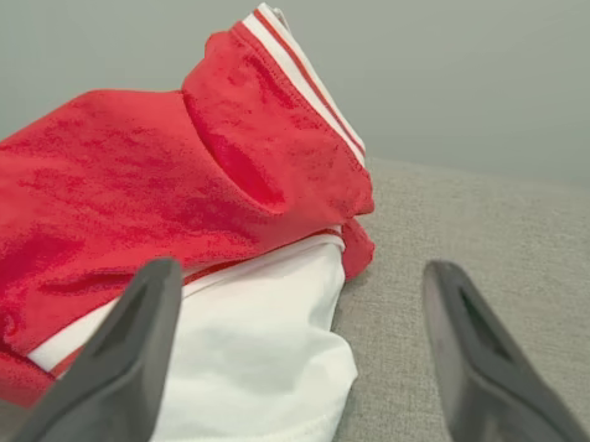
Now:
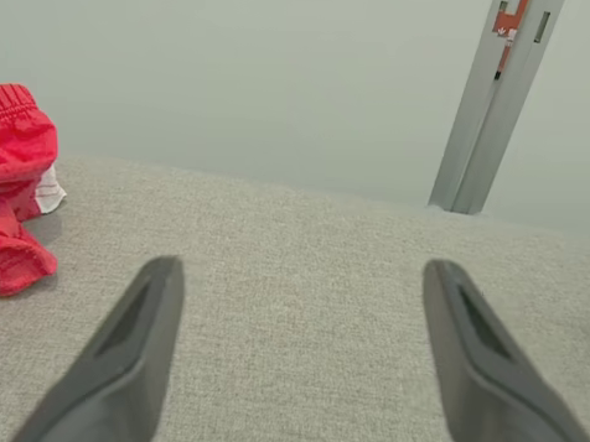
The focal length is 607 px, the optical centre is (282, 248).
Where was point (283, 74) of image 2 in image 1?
[447, 67]
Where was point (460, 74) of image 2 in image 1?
out of view
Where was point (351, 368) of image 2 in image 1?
[539, 323]
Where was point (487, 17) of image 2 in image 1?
out of view
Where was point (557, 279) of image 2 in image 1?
out of view
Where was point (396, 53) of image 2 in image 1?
[565, 40]
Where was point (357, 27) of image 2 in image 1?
[525, 16]
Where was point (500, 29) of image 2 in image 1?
out of view
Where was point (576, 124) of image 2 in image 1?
out of view
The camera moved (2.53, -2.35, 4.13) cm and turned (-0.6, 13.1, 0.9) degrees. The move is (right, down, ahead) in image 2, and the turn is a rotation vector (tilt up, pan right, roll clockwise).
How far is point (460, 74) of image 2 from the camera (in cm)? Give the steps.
In image 1: out of view, so can't triangulate
Depth by eye ≈ 72.1 cm
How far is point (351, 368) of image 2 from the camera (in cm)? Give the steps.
In image 1: (539, 323)
Lens distortion: small
With the camera's turn undone = (539, 323) rotated by (0.6, -13.1, -0.9) degrees = (388, 309)
Shift in y = 309 - 368 = -59 px
Pixels from centre = 309 - 248 = 61 px
Depth = (focal length * move down - pixels from centre * move ahead) / shift = (607 * (-2.35) - 61 * 4.13) / (-59) = (-1426.45 - 251.93) / (-59) = -1678.38 / (-59) = 28.4 cm
